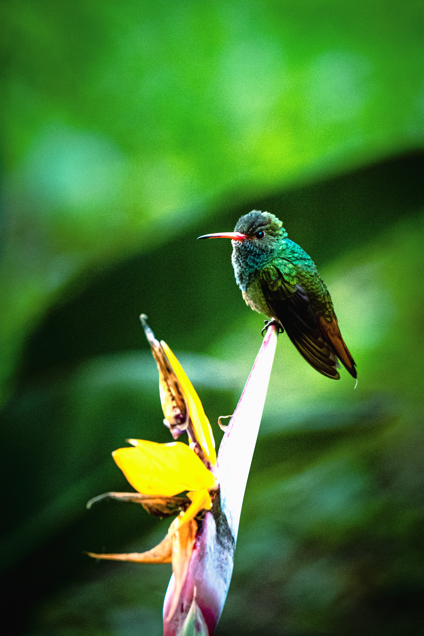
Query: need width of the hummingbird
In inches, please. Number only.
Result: 1.3
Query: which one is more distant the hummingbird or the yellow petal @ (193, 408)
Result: hummingbird
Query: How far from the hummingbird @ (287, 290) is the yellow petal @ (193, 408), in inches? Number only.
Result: 3.3
